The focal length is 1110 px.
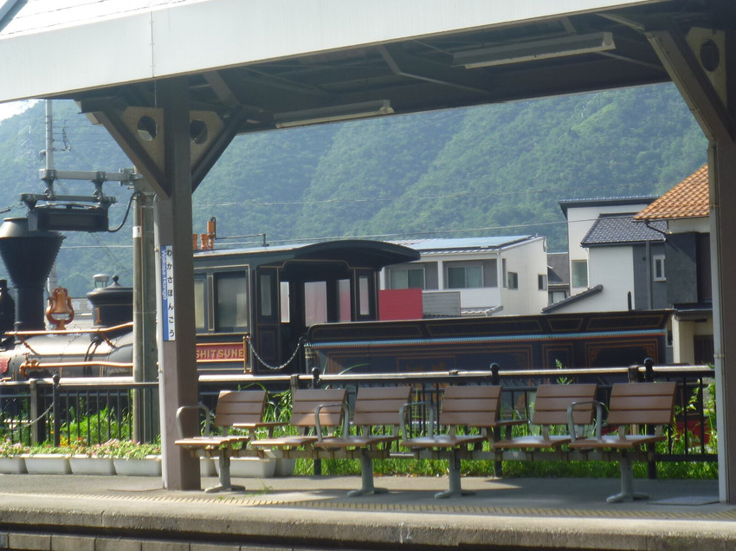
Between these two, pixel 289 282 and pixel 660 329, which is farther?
pixel 289 282

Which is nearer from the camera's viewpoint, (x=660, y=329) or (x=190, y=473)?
(x=190, y=473)

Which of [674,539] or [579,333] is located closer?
[674,539]

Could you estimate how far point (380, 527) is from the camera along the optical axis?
5787 mm

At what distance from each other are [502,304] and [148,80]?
4175 centimetres

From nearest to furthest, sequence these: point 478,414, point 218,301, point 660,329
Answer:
point 478,414, point 660,329, point 218,301

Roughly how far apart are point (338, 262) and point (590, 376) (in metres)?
5.98

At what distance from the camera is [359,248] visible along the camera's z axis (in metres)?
18.0

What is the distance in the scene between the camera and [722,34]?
23.9 feet

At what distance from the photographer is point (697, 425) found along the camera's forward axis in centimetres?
1190

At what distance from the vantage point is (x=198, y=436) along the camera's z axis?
9.20 metres

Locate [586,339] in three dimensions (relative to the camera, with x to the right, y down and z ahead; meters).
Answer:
(2.76, 0.80, 14.04)

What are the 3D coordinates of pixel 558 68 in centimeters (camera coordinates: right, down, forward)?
(163, -177, 953)

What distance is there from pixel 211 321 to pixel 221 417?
763 centimetres

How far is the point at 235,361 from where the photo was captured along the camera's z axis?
16.7 meters

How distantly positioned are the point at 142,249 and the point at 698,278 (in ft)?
69.3

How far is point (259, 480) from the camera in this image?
398 inches

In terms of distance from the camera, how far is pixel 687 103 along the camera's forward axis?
7375 mm

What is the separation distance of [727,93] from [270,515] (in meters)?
3.99

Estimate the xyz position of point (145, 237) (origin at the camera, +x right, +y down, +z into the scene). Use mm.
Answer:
(-2503, -423, 12490)

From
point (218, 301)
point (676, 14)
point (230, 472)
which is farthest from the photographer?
point (218, 301)

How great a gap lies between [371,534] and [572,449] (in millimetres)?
2313

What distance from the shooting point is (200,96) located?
10.1 meters
